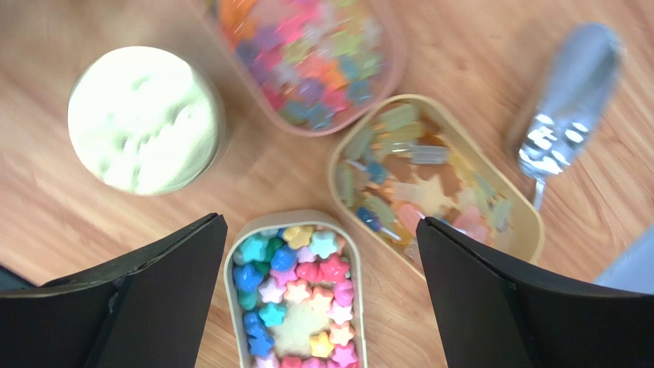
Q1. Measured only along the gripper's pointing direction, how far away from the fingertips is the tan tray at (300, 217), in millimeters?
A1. About 59 millimeters along the axis.

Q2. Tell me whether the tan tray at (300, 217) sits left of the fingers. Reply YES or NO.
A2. YES.

